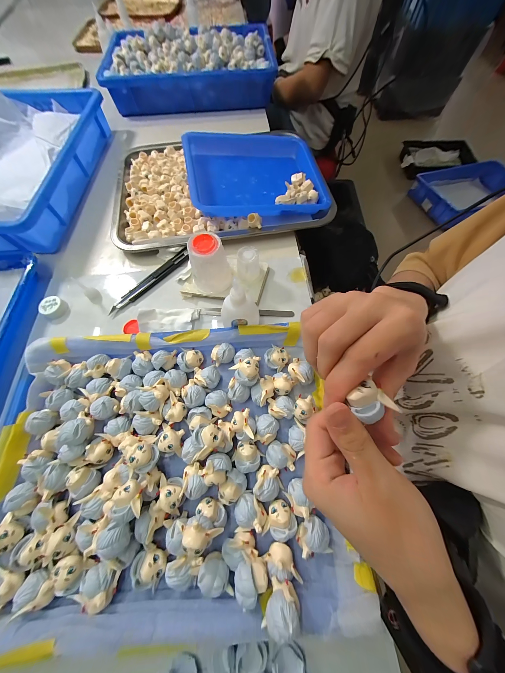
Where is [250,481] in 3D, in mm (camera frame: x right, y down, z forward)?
(-2, 146, 217)

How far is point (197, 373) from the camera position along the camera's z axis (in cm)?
24.0

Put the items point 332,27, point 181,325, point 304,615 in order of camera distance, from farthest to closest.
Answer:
point 332,27 → point 181,325 → point 304,615

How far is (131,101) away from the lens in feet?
1.506

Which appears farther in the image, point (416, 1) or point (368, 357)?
point (416, 1)

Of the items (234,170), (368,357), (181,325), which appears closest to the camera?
(368,357)

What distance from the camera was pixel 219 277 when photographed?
29.2cm

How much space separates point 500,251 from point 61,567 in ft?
1.460

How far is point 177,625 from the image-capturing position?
0.157 metres

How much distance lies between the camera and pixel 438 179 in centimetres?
139.8

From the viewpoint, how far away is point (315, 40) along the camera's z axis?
0.562m

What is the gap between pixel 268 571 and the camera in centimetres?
17.4

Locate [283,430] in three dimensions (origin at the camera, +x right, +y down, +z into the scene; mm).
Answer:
(33, 102, 233)

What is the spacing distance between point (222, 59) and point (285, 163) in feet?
0.878

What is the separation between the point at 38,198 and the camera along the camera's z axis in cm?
29.9

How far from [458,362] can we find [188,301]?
28.9 centimetres

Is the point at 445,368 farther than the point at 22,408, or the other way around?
the point at 22,408

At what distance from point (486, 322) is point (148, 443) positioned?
0.950ft

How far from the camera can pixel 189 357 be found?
243 mm

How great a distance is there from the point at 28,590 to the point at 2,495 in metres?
0.080

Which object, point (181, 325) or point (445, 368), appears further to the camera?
point (181, 325)

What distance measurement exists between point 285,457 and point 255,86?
27.06 inches

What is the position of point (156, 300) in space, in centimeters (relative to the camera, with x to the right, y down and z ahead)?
(-13.4, -5.0, 30.1)
